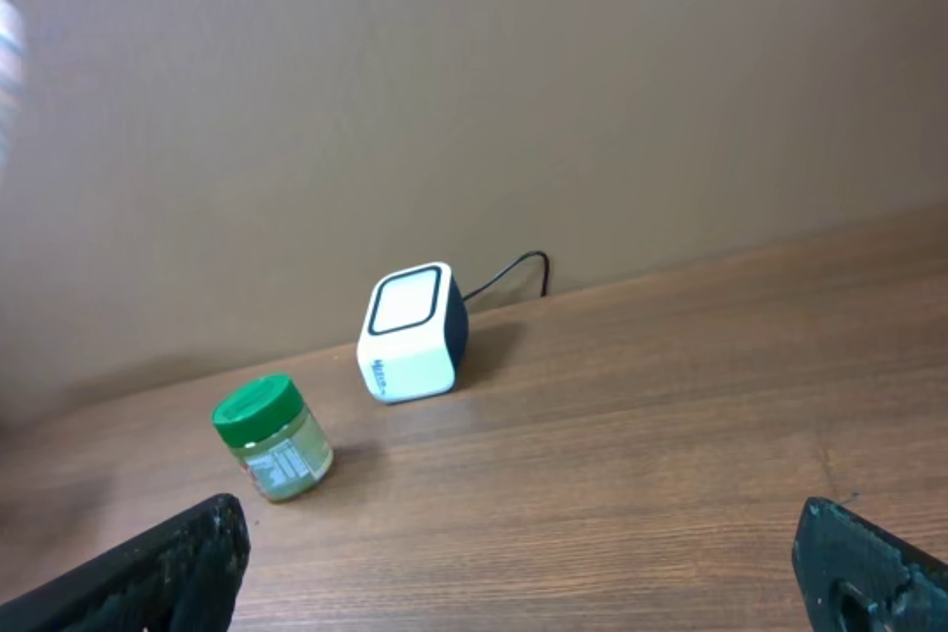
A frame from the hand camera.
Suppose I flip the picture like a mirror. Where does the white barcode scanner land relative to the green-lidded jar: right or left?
left
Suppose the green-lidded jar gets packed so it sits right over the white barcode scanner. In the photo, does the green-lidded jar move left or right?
right
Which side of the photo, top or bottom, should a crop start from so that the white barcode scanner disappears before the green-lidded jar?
top
